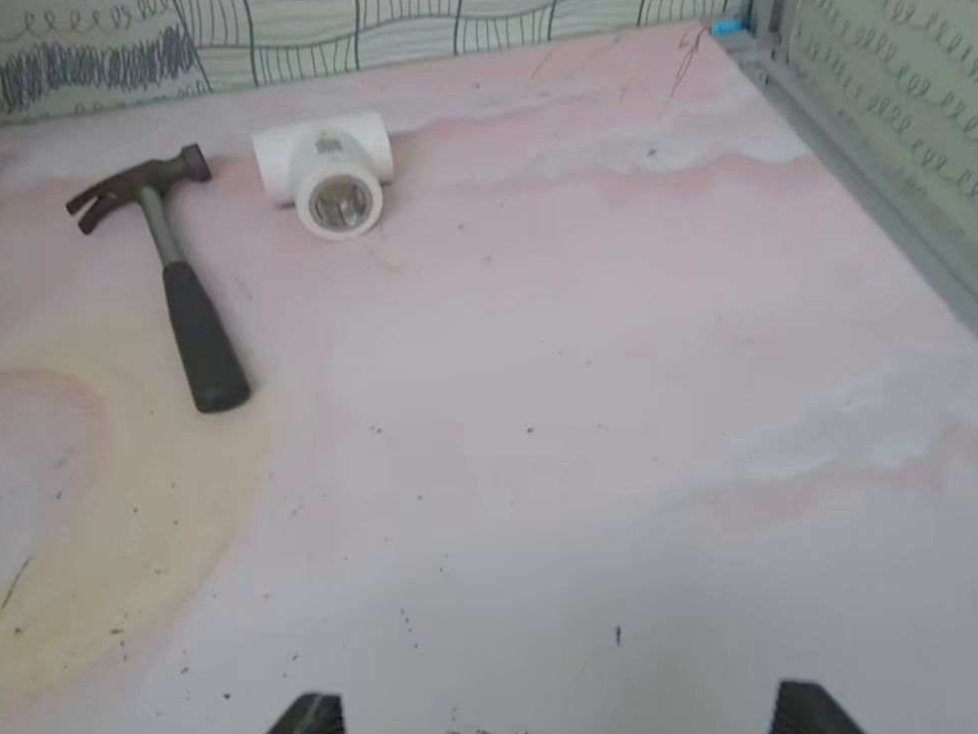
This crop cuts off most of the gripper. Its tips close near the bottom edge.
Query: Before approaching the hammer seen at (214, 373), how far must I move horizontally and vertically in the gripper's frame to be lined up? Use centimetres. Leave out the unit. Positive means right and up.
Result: (-12.8, -3.6)
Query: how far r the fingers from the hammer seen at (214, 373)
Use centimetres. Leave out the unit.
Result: 20.5
